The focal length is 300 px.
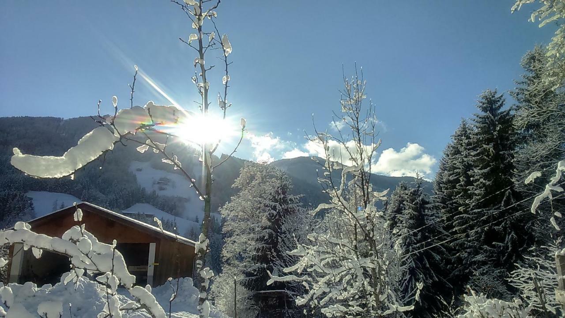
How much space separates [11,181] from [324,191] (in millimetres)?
100529

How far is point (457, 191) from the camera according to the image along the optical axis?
1856cm

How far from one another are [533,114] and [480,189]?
7.77 metres

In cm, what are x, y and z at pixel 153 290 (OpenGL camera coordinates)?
(-470, -480, -1098)

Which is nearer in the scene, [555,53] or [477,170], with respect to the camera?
[555,53]

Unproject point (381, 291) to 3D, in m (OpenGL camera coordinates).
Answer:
(1.05, -1.41, -3.18)

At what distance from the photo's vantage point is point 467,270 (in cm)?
1548

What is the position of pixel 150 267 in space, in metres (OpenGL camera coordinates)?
(-5.22, -4.30, -11.87)

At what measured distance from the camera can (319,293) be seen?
312 cm

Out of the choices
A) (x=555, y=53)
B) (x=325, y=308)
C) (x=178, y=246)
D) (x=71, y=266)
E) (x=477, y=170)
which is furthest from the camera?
(x=477, y=170)

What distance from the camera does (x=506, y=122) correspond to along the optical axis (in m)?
15.9

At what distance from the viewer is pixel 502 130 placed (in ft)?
51.8

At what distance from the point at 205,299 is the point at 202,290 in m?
0.07

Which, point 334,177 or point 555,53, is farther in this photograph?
point 555,53

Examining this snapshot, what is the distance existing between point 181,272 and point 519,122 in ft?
45.9

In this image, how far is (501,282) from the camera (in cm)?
1342

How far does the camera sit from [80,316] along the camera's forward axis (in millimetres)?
6145

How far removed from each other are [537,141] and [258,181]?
48.4 ft

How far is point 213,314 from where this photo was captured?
886 cm

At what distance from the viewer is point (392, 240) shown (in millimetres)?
4332

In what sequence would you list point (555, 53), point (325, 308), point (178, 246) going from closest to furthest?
point (325, 308) < point (555, 53) < point (178, 246)

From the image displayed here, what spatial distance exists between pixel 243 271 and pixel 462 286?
12.4 m
